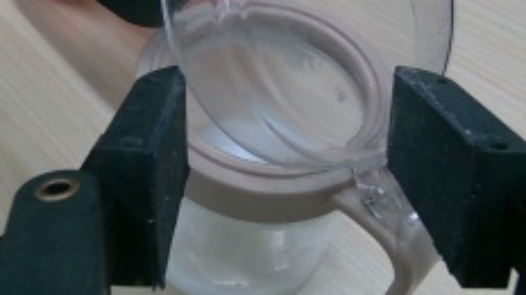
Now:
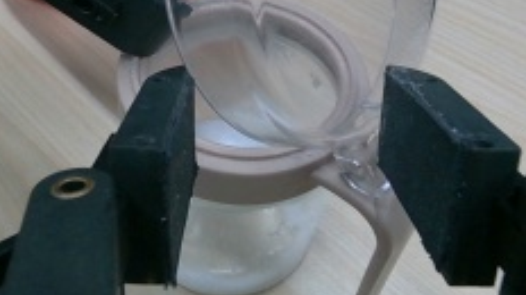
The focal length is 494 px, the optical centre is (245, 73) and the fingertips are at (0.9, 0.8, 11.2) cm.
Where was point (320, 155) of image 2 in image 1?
[341, 179]
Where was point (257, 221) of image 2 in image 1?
[266, 238]
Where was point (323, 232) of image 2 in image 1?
[335, 248]
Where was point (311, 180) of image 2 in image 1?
[329, 203]
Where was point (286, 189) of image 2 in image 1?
[299, 210]
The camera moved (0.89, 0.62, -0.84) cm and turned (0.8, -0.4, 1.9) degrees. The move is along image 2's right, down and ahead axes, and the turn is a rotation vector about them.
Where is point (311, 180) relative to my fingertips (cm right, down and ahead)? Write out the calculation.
Match in image 1: (329, 203)
Lens distortion: small
With the camera's turn undone = (329, 203) rotated by (-0.8, 0.4, -1.9) degrees = (337, 208)
Shift in y = 208 - 180 = 28 px
Pixels from centre = 208 - 73 = 135 px
Depth = (focal length · move down - pixels from centre · move ahead) / shift = (494 · 0.62 - 135 · (-0.84)) / 28 = (306.28 - (-113.4)) / 28 = 419.68 / 28 = 15.0 cm
Right of the camera = (x - centre x) · depth / focal length = (311 - 245) · 15.0 / 494 = 2.0 cm
Down from the camera = (y - centre y) · depth / focal length = (180 - 73) · 15.0 / 494 = 3.2 cm
Offset = (right, down, depth) - fingertips = (2.0, 3.2, 15.0) - (0.9, 0.8, 11.2) = (1.1, 2.4, 3.8) cm
Between the fingers? no
